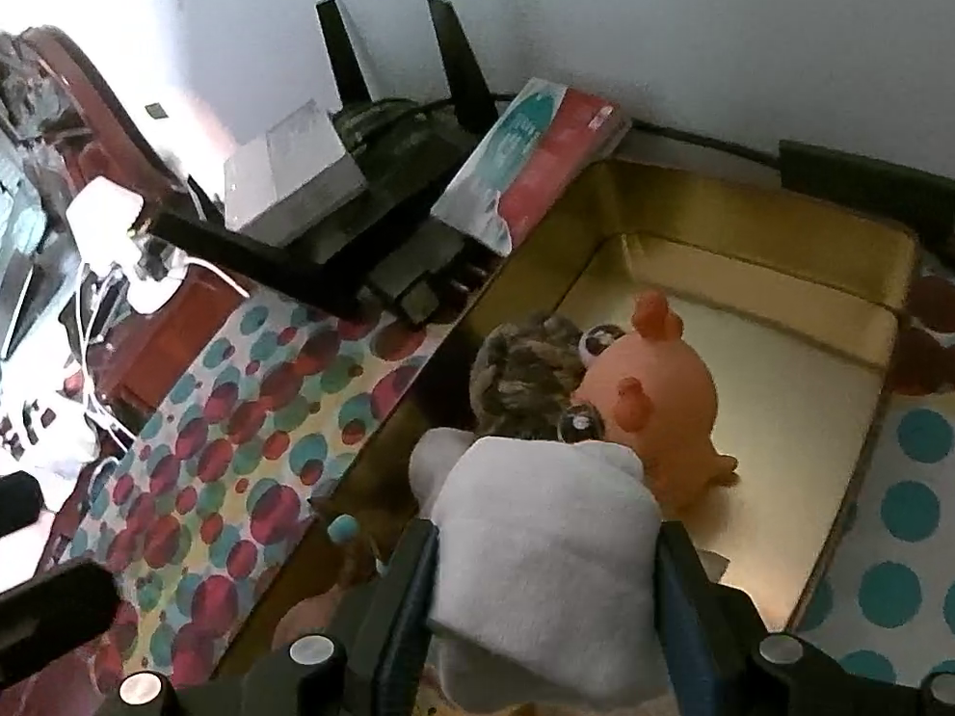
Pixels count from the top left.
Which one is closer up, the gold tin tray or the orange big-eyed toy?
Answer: Between the orange big-eyed toy and the gold tin tray, the nearer to the camera turns out to be the orange big-eyed toy.
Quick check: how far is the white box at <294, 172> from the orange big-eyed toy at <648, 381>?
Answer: The segment joining the white box at <294, 172> and the orange big-eyed toy at <648, 381> has a length of 10.7 inches.
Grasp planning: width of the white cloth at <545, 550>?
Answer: In reality, the white cloth at <545, 550> is 1.6 inches wide.
